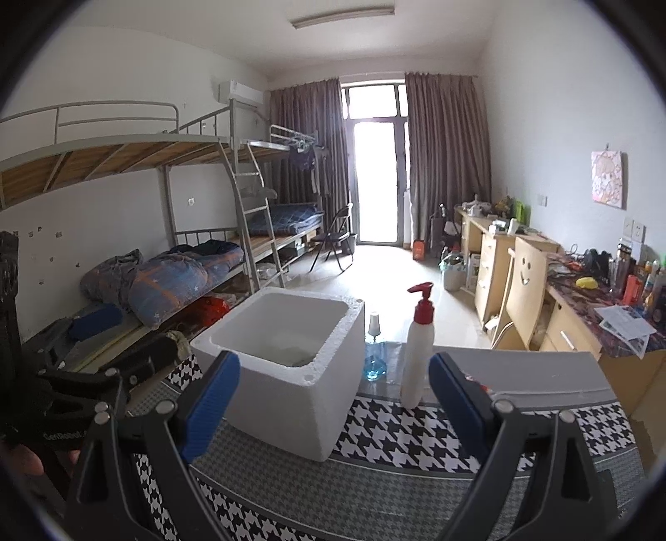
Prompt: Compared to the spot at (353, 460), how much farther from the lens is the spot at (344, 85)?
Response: 9.2 feet.

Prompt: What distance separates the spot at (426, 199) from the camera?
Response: 10.8 feet.

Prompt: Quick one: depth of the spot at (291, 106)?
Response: 10.9 feet.

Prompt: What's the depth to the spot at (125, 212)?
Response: 5.5 feet.

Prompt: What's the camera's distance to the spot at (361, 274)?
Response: 9.6 feet.

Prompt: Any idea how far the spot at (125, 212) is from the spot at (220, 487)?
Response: 8.1 feet.

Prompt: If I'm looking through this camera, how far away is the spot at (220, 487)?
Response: 0.7 feet.

